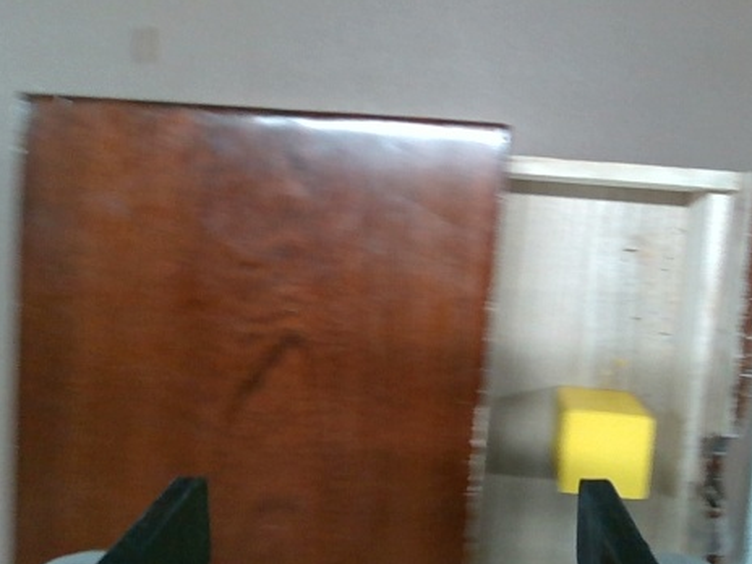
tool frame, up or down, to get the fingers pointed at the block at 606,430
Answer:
down
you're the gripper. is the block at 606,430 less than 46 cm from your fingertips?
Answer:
yep
